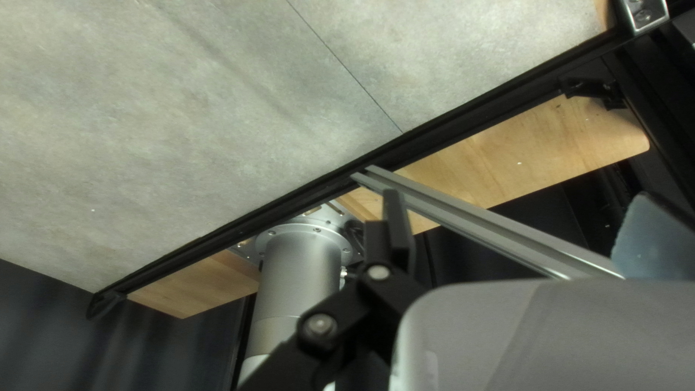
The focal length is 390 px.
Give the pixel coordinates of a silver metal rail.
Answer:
[470,218]

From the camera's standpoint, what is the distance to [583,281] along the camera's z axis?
0.270 feet

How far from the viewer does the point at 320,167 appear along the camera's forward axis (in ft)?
1.278

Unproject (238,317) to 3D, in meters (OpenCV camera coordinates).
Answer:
(-0.235, 0.265, 0.867)

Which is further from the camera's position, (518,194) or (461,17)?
(518,194)

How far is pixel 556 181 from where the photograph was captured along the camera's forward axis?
0.396 m

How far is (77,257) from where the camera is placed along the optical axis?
557mm

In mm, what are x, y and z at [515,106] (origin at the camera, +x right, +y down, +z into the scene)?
(135, -72, 308)

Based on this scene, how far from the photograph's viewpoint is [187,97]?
33.1 cm

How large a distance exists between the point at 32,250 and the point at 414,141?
553 mm

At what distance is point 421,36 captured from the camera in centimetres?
27.8

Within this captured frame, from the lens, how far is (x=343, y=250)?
0.428 feet

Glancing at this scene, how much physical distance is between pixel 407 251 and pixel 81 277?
2.165 ft

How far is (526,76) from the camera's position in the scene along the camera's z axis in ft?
0.972

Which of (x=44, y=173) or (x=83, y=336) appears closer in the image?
(x=44, y=173)

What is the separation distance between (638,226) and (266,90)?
27.1 centimetres

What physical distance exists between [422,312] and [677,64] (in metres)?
0.269

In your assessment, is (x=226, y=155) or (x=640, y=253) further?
(x=226, y=155)
